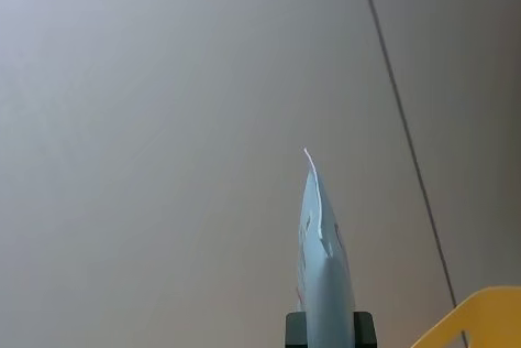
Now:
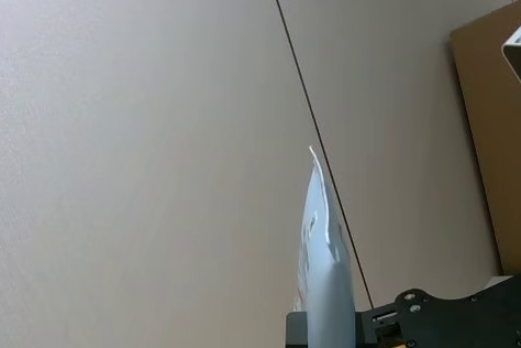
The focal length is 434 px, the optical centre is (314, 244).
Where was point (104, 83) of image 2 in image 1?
[190, 31]
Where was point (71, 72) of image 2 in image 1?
[161, 20]
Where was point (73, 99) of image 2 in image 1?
[162, 47]
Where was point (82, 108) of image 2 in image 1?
[171, 55]
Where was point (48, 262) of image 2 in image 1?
[142, 197]
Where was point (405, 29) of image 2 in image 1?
out of view
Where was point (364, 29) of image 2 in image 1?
out of view
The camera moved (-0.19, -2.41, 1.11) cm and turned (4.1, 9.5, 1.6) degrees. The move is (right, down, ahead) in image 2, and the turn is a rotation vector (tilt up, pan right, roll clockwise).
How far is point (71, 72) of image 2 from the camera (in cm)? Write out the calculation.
Same point in image 1: (161, 20)
Lens distortion: small
Corrected for the turn = (161, 20) rotated by (-4.1, -9.5, -1.6) degrees = (75, 48)
Disparity in y = 48 − 72 = -24 px
Pixels from centre = 48 − 244 = -196 px
Depth = (focal length × move down − pixels from centre × move ahead) ÷ disparity = (434 × (-2.41) − (-196) × 1.11) ÷ (-24) = (-1045.94 − (-217.56)) ÷ (-24) = -828.38 ÷ (-24) = 34.5 cm
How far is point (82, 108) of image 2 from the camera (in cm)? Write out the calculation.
Same point in image 1: (171, 55)
Lens distortion: small
Corrected for the turn = (171, 55) rotated by (-4.1, -9.5, -1.6) degrees = (86, 84)
Disparity in y = 84 − 108 = -24 px
Pixels from centre = 84 − 244 = -160 px
Depth = (focal length × move down − pixels from centre × move ahead) ÷ disparity = (434 × (-2.41) − (-160) × 1.11) ÷ (-24) = (-1045.94 − (-177.6)) ÷ (-24) = -868.34 ÷ (-24) = 36.2 cm
